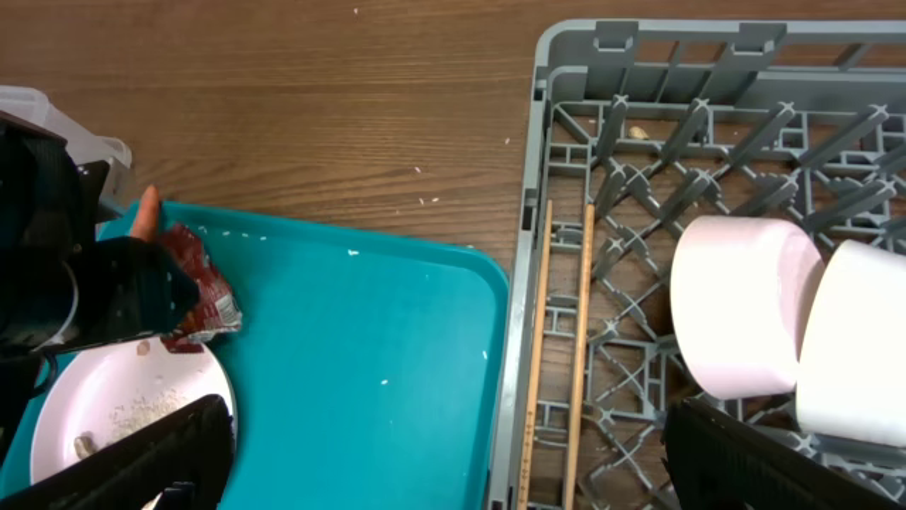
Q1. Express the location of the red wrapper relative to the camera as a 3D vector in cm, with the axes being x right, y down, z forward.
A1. (-19.6, 5.3, 38.6)

